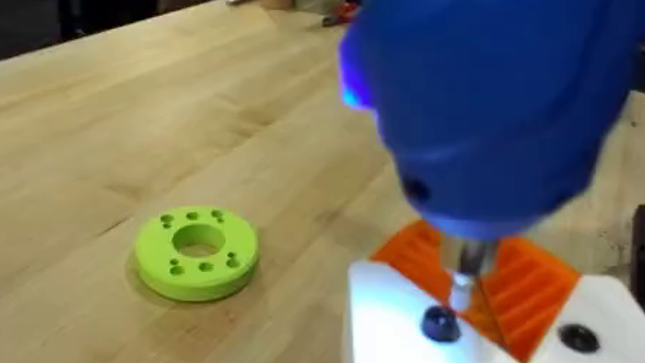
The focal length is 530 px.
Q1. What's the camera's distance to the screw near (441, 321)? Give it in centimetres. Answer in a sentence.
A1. The screw near (441, 321) sits 9.1 cm from the camera.

